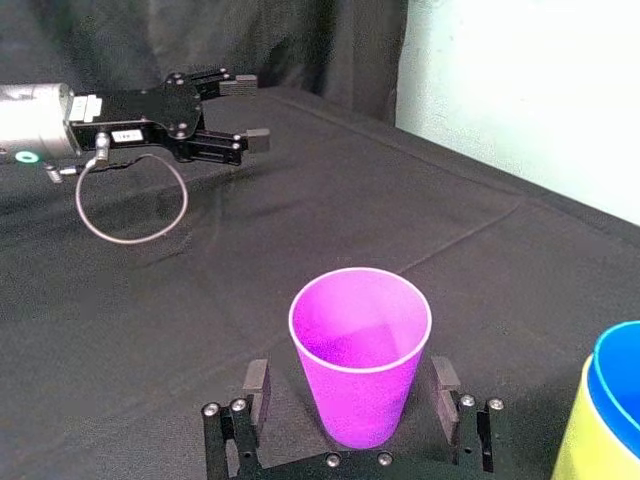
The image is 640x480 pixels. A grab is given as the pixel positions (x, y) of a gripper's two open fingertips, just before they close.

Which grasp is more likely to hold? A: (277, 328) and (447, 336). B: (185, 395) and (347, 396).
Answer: A

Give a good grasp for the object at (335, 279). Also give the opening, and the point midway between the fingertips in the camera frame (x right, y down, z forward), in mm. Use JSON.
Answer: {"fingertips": [[274, 352], [446, 354]], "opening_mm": 85, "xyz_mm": [17, 53, 194]}

